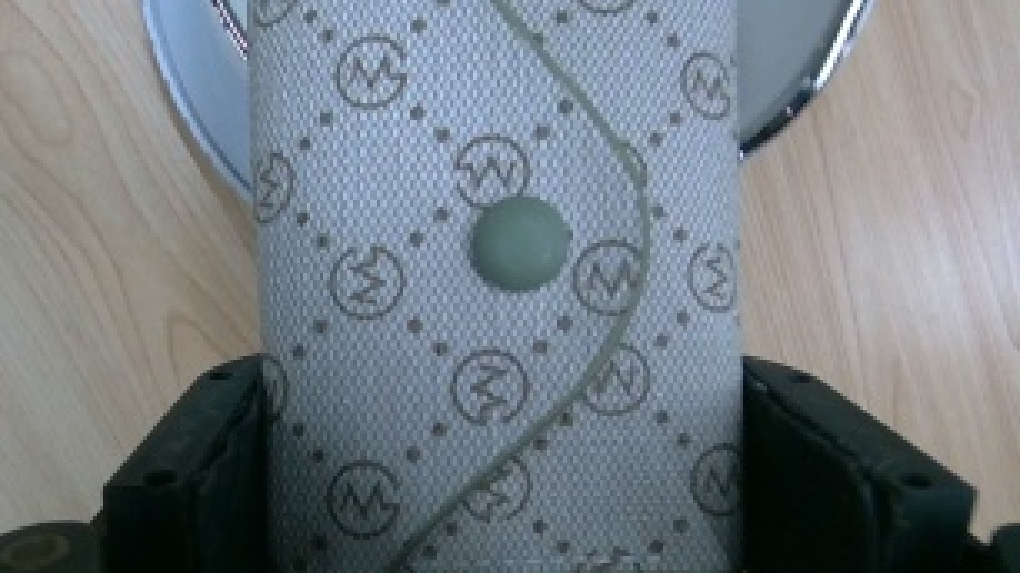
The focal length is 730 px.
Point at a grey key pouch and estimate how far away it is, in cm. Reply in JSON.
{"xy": [491, 271], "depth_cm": 7.9}
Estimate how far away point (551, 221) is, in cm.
7.9
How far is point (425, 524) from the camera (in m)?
0.081
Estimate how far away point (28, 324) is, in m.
0.195
